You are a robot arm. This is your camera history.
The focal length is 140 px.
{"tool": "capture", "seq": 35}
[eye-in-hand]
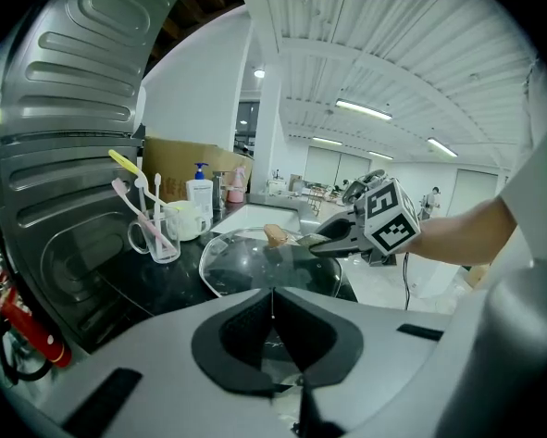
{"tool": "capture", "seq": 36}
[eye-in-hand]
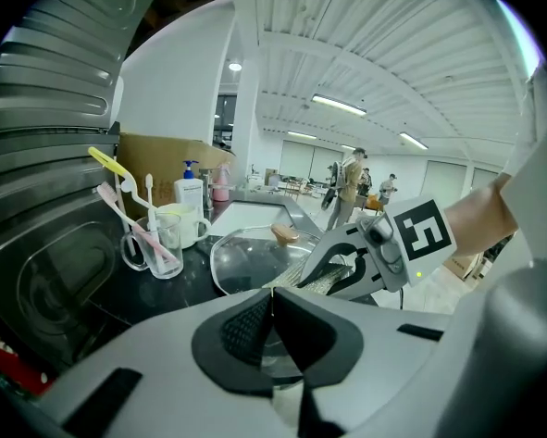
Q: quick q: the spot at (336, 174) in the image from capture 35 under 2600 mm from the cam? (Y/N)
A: N
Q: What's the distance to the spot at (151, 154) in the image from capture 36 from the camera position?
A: 468 mm
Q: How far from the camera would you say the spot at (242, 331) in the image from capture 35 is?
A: 69 mm
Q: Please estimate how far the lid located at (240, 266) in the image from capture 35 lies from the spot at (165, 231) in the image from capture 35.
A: 169 mm
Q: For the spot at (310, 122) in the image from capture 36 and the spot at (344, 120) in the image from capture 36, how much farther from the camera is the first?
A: 705 mm
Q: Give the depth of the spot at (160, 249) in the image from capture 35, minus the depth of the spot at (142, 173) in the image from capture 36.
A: -254 mm
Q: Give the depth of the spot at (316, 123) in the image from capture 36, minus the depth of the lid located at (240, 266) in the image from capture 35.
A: 3958 mm
